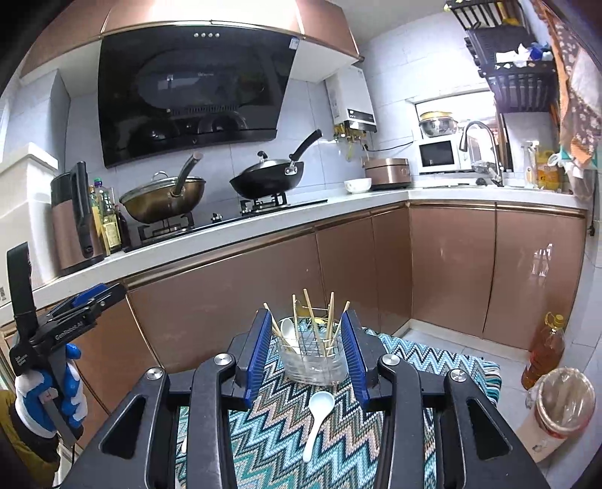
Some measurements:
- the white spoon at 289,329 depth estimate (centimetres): 47.2
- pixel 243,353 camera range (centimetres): 8.4
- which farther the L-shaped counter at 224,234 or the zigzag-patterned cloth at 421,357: L-shaped counter
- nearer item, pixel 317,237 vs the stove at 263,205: pixel 317,237
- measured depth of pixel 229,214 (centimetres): 112.8
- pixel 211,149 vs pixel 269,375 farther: pixel 211,149
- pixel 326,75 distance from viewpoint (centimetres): 120.9
